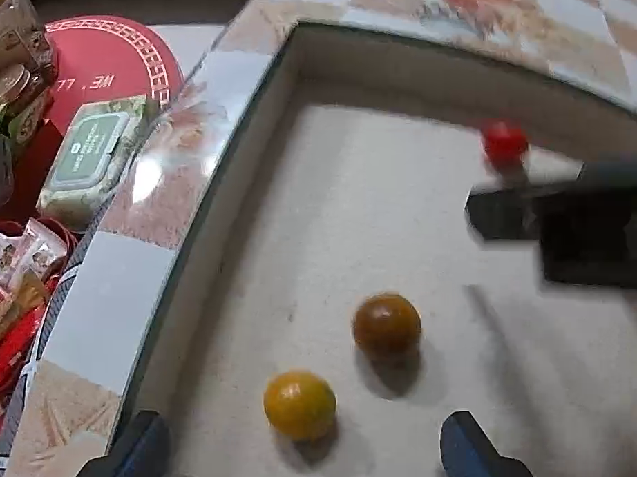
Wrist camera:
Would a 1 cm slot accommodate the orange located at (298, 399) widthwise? No
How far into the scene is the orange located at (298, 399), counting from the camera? 12.3 cm
